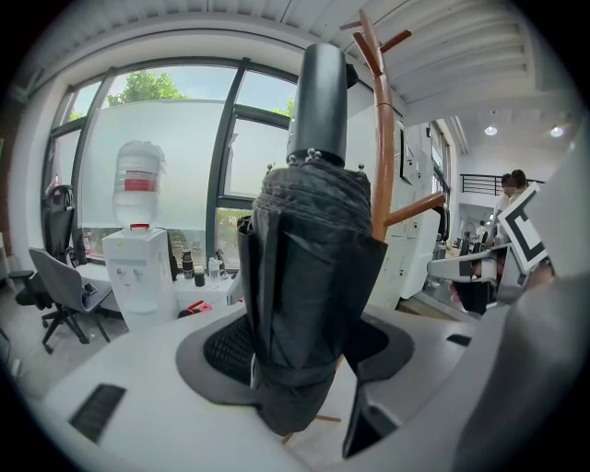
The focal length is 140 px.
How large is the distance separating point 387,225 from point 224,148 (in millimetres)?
1288

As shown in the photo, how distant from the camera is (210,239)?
3.505 feet

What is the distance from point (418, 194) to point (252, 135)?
1567mm

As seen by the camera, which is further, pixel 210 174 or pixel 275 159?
pixel 275 159

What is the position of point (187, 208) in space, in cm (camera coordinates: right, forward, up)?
(-89.6, 99.4, 23.2)

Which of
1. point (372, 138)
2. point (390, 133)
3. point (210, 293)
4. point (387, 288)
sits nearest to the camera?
point (390, 133)

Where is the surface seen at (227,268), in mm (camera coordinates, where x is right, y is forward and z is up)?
(-629, 1215, -302)

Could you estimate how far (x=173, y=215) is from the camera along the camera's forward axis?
0.960 metres

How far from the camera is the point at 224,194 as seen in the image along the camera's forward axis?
3.574 feet

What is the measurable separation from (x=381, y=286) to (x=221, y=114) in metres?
1.952

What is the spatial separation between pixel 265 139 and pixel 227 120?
1.218ft

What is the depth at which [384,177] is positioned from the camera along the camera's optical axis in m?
0.182

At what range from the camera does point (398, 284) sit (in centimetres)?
114.0

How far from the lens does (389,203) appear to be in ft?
0.615

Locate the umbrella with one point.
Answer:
[309,277]

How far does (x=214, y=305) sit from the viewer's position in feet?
3.037

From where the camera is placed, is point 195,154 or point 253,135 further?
point 253,135

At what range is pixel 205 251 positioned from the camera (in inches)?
44.37
